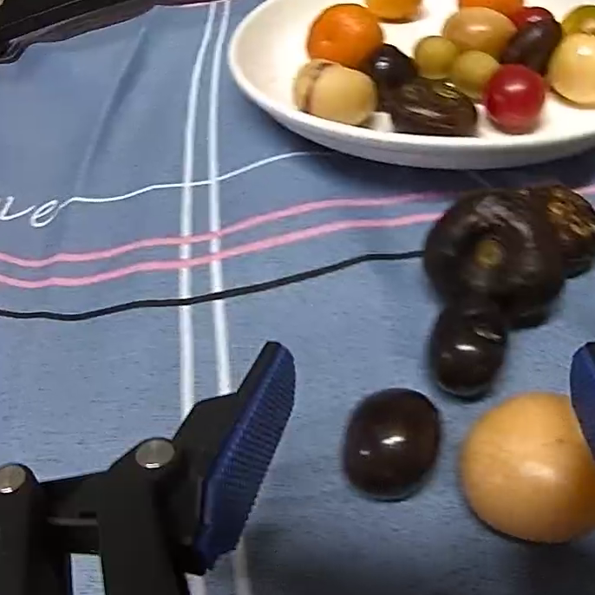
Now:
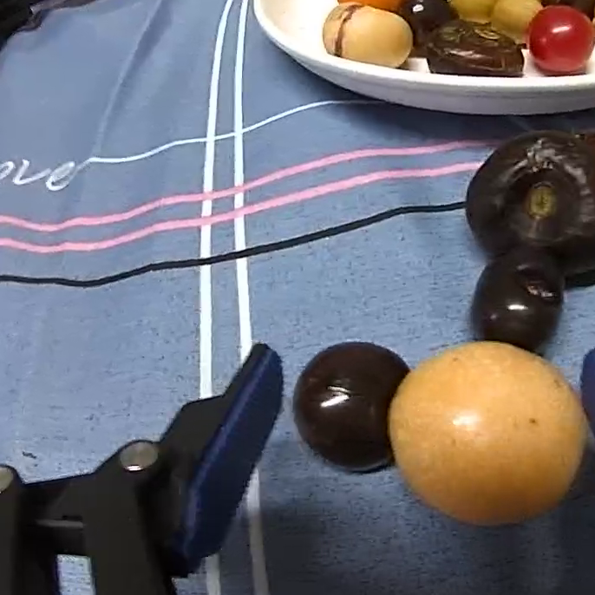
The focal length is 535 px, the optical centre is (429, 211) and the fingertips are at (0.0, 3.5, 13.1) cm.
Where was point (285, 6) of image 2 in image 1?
[257, 57]
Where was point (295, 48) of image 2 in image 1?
[266, 101]
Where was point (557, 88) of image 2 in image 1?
[508, 145]
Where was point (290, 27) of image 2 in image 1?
[262, 79]
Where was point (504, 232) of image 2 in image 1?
[455, 280]
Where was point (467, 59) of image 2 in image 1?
[425, 117]
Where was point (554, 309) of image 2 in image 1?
[500, 349]
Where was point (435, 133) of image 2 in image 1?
[396, 185]
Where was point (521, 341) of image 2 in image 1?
[470, 378]
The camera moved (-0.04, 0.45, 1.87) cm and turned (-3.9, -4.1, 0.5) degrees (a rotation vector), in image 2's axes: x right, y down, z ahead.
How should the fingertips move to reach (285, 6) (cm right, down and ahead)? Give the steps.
Match in image 1: (257, 57)
Lens distortion: too large to triangulate
Estimated depth ≈ 27.3 cm
Right of the camera ≈ -8.0 cm
Down from the camera ≈ -11.3 cm
Offset = (right, down, depth) - fingertips = (-8.0, -11.3, 27.3) - (0.0, 3.5, 13.1) = (-8.0, -14.8, 14.2) cm
If I closed now, would that point be between the fingertips? no
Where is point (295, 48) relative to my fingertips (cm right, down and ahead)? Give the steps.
Match in image 1: (266, 101)
Lens distortion: too large to triangulate
Estimated depth ≈ 20.8 cm
Right of the camera ≈ -5.5 cm
Down from the camera ≈ -6.7 cm
Offset = (right, down, depth) - fingertips = (-5.5, -6.7, 20.8) - (0.0, 3.5, 13.1) = (-5.5, -10.2, 7.7) cm
If I closed now, would that point be between the fingertips? no
